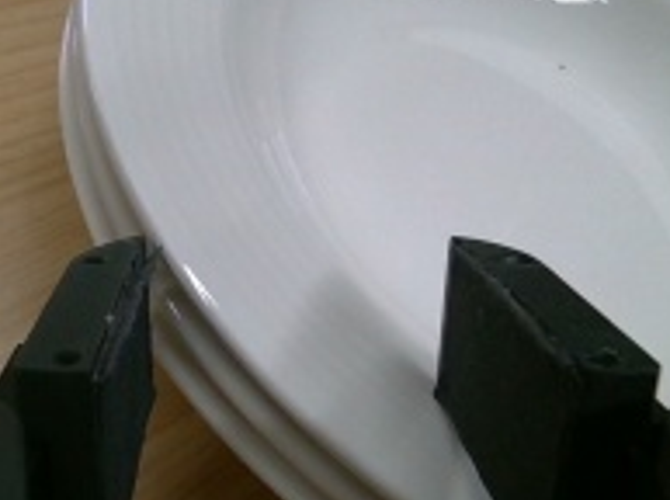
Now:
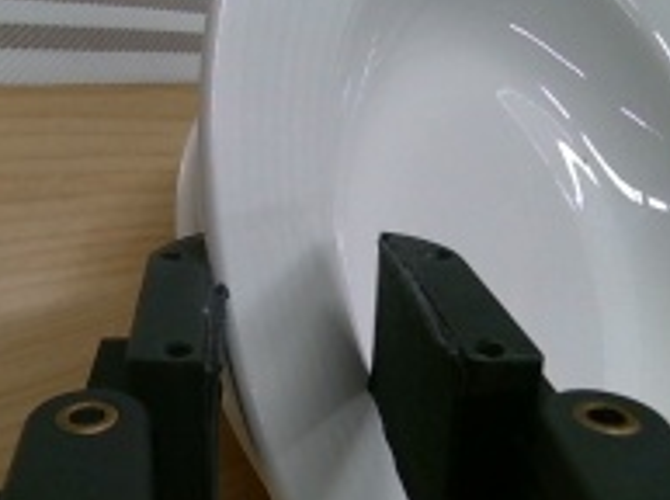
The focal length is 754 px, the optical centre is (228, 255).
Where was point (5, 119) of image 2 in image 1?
out of view
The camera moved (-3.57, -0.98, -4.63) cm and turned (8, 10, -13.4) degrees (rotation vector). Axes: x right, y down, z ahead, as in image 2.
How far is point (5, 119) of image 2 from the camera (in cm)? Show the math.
In image 1: out of view, so can't triangulate
Depth by eye ≈ 21.3 cm
